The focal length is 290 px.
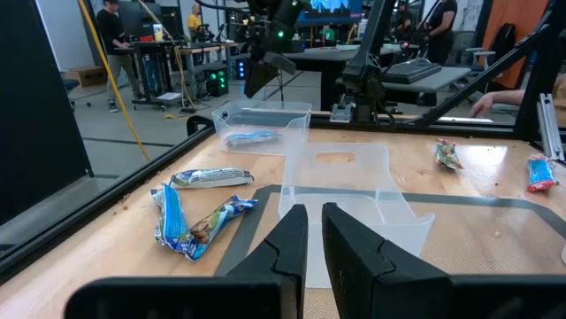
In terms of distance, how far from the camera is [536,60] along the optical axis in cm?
60.4

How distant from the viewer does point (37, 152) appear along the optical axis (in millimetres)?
1973

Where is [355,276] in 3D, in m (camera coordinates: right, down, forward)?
(0.017, 0.029, 0.071)

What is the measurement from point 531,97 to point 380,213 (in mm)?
521

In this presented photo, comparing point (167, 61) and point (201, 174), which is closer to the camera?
point (201, 174)

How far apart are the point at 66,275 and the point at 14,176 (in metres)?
2.174

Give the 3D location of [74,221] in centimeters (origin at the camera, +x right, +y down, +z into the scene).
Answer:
(-27.5, 7.7, 36.9)

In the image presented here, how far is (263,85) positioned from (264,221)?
0.302 m

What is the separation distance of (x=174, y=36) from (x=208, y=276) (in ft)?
15.094

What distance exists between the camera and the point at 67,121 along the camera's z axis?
2180 millimetres

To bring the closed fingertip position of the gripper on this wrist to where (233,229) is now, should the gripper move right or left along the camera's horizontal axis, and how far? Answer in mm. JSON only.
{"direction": "left", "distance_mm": 77}

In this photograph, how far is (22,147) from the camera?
74.08 inches

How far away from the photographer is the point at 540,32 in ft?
1.922

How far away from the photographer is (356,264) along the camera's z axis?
69 millimetres

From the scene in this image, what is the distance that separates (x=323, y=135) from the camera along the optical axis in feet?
2.308

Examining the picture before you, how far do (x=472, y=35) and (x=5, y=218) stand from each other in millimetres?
7238

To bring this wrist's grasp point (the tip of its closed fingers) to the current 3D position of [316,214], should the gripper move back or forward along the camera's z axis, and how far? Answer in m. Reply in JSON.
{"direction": "forward", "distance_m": 0.288}

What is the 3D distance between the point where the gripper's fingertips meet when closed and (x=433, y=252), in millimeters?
282

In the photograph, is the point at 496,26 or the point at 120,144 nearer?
the point at 120,144

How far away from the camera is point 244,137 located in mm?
609

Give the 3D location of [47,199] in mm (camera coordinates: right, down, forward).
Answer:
(-1737, 272, 2064)

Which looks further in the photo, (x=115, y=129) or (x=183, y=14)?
(x=183, y=14)

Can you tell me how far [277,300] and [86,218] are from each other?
0.444 metres

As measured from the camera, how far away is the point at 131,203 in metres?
0.429

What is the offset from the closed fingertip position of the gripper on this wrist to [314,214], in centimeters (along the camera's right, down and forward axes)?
(3.0, 5.3, 28.8)

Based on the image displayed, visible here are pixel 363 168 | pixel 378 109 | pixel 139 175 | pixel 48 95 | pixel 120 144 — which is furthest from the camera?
pixel 120 144

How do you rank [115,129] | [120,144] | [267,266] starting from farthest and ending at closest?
[115,129] > [120,144] > [267,266]
